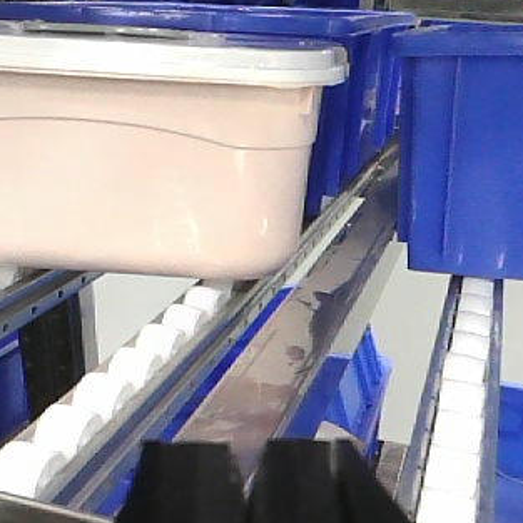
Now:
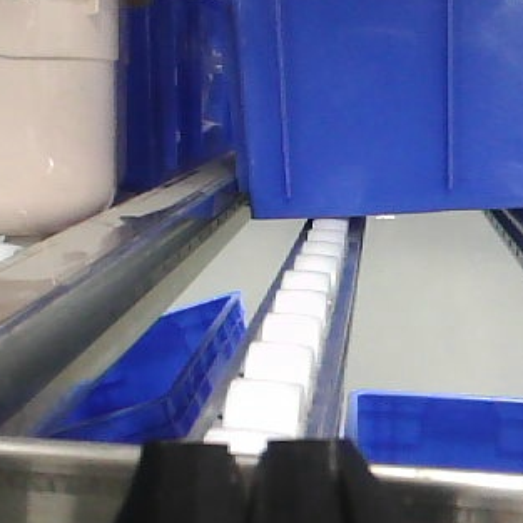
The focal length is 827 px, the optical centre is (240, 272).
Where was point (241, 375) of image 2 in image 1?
[422, 478]
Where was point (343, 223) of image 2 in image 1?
[490, 282]
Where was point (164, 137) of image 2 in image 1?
[328, 168]
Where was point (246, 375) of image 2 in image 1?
[426, 479]
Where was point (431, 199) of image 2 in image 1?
out of view
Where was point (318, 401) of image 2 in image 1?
[480, 508]
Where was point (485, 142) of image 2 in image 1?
out of view
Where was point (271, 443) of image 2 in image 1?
on the gripper
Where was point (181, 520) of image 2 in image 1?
on the gripper
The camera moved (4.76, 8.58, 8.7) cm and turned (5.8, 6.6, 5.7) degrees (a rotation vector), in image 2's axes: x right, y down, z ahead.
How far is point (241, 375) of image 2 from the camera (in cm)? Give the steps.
In image 1: (422, 478)
Lens distortion: small
Without the rotation = (422, 478) rotated by (-5.8, -6.6, -5.7) degrees = (352, 549)
Shift in y = 549 - 375 = 174 px
Pixels from centre = 549 - 272 = 277 px
Depth = (focal length * move down - pixels from centre * move ahead) / shift = (827 * 8.58 - 277 * 8.7) / 174 = (7095.66 - 2409.9) / 174 = 4685.76 / 174 = 26.9 cm
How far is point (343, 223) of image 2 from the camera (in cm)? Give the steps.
In image 1: (490, 282)
Lens distortion: small
Without the rotation = (490, 282) rotated by (-5.8, -6.6, -5.7) degrees = (394, 345)
Shift in y = 345 - 223 = 122 px
Pixels from centre = 345 - 272 = 73 px
Depth = (focal length * move down - pixels from centre * move ahead) / shift = (827 * 8.58 - 73 * 8.7) / 122 = (7095.66 - 635.1) / 122 = 6460.56 / 122 = 53.0 cm
